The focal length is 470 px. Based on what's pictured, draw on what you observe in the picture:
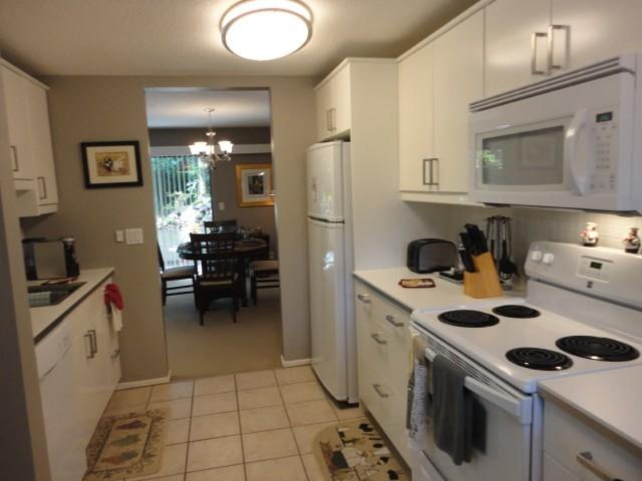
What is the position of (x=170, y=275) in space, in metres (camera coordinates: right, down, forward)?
(-1.69, 0.39, 5.30)

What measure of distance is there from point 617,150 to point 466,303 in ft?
3.14

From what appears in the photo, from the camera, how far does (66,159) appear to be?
129 inches

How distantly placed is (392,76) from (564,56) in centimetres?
137

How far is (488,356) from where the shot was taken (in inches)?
57.3

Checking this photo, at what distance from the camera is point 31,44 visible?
8.39 feet

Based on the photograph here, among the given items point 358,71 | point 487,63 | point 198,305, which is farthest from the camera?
point 198,305

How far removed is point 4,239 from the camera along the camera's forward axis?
1.29 meters

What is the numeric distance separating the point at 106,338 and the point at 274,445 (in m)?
1.31

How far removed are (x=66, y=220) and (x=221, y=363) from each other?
1.59 meters

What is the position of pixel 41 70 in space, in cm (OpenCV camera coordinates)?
(-181, -110, 307)

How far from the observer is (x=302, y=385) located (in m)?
3.41

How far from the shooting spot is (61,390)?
2.03m

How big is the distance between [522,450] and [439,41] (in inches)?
72.3

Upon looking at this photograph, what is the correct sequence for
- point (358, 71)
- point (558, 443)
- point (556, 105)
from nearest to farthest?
point (558, 443), point (556, 105), point (358, 71)

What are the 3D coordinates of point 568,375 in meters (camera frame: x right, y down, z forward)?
(0.68, 0.37, 1.30)

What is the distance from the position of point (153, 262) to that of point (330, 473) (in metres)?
1.96

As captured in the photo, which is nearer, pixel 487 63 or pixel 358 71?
pixel 487 63

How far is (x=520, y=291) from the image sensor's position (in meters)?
2.21

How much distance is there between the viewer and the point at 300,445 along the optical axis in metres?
2.65

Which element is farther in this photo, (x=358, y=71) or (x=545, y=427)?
(x=358, y=71)

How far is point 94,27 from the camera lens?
234cm

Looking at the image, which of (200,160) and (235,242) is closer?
(235,242)
